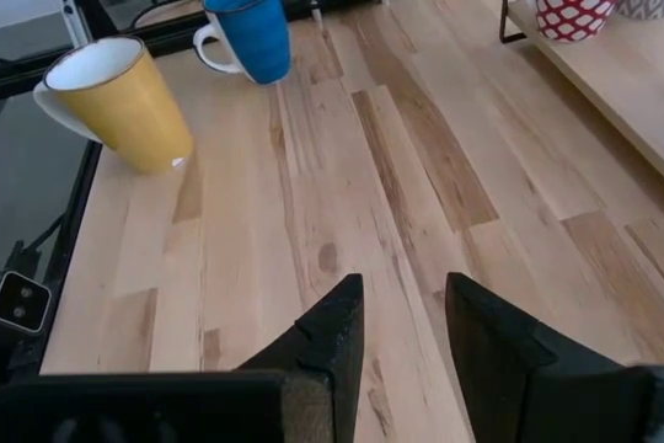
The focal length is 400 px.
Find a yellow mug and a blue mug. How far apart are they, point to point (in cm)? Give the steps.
Yellow mug: at (101, 92), depth ≈ 35.7 cm
Blue mug: at (246, 25), depth ≈ 44.9 cm
Gap across the image ≈ 14.8 cm
Depth gap = 44.9 - 35.7 = 9.2 cm
Straight-line distance = √(gap across the image² + depth gap²) = √(14.8² + 9.2²) = 17.4 cm
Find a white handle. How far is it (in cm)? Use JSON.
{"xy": [44, 96], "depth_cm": 38.9}
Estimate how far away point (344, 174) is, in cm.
40.6
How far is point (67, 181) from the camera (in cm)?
46.3
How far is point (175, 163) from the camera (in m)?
0.450
